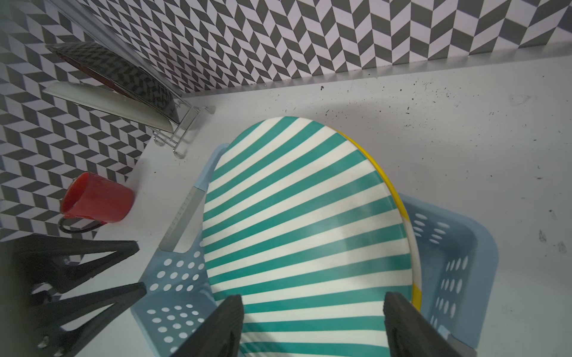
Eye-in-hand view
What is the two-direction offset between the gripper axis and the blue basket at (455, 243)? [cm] Right by 13.7 centimetres, down by 3.5 centimetres
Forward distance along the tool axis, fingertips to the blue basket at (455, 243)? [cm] 7.5 centimetres
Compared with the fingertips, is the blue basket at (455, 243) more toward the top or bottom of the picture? Top
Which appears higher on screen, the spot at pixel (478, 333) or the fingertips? The fingertips
